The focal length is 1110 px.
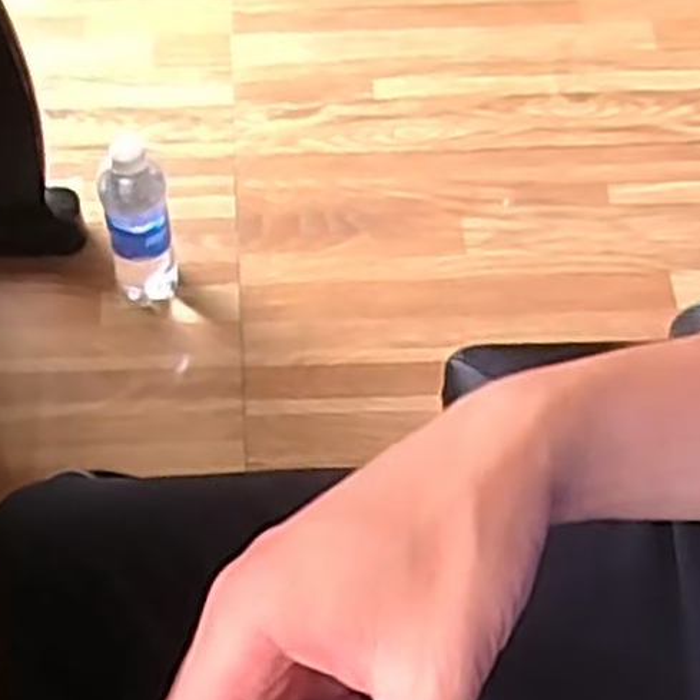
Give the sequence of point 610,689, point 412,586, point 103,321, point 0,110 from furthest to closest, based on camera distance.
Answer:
1. point 103,321
2. point 0,110
3. point 610,689
4. point 412,586

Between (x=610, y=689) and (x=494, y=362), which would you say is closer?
(x=610, y=689)

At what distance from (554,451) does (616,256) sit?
3.207 ft

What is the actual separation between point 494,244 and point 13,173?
512mm

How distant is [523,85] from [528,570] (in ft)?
3.688

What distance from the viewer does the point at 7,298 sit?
3.824 ft

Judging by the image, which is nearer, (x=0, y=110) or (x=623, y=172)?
(x=0, y=110)

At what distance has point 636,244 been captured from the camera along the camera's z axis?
1.246m

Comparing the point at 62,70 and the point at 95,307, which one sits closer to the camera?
the point at 95,307

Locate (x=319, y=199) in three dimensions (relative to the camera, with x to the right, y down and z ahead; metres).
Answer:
(-0.035, -0.165, 1.242)

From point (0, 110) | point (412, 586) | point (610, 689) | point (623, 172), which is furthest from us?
point (623, 172)

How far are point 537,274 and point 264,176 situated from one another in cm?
31.9

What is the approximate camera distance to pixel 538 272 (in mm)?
1222

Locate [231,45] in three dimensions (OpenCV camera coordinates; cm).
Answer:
(-14.5, -36.6, 136.1)

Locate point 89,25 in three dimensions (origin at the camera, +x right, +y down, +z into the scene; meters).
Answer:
(-0.318, -0.395, 1.359)

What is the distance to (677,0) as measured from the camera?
4.637 ft

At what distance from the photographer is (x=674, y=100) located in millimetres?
1336

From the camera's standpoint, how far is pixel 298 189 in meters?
1.249

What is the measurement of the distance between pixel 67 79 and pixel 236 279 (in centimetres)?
34.1

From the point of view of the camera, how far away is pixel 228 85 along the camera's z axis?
1.326 metres

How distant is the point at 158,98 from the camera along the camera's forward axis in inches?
51.63

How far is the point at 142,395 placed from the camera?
43.59 inches

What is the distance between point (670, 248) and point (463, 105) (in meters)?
0.287
